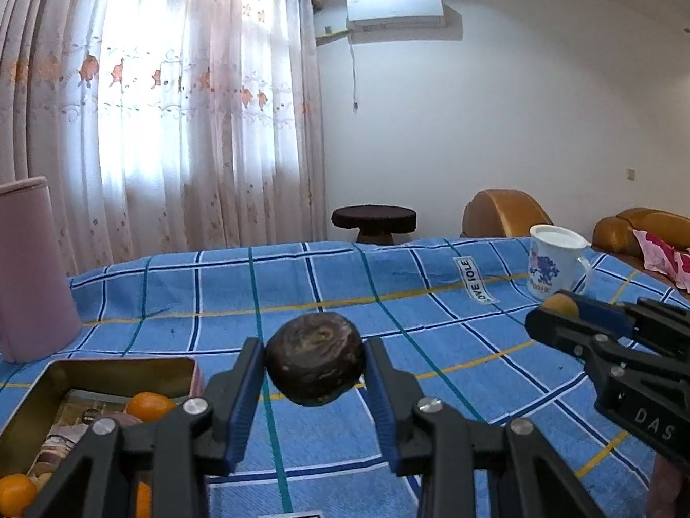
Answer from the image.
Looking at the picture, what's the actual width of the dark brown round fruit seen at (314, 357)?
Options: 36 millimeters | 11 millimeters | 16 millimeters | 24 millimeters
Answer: 36 millimeters
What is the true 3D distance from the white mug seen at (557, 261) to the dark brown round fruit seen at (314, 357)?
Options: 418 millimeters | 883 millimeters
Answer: 418 millimeters
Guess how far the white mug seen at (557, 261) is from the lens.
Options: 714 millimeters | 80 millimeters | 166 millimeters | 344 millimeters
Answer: 344 millimeters
